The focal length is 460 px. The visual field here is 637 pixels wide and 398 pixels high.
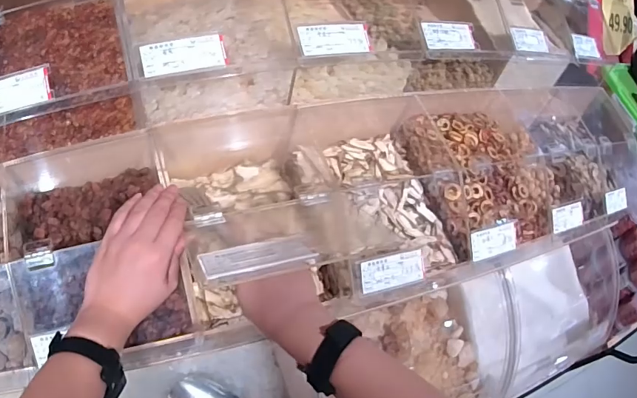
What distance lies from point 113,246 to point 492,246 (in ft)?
1.64

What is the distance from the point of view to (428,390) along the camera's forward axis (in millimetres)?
363

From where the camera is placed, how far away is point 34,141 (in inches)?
18.14

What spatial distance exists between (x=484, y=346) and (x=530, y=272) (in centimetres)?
22.7

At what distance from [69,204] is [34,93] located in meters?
0.17

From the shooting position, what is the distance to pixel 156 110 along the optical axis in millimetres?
518

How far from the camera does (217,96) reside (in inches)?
21.60

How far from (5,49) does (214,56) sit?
1.042 ft

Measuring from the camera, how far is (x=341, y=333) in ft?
1.29

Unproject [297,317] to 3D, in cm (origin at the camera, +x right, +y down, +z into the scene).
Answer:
(-1.8, 11.1, 42.1)

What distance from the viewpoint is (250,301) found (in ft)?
1.44

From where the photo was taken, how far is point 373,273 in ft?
1.81

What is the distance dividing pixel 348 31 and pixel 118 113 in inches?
11.86

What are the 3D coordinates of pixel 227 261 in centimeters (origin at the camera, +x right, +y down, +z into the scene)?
(-7.7, 5.3, 38.1)

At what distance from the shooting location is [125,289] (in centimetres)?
39.9

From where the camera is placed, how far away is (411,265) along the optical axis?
1.869 ft

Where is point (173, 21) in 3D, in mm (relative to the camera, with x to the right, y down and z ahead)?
(-191, -258, 594)
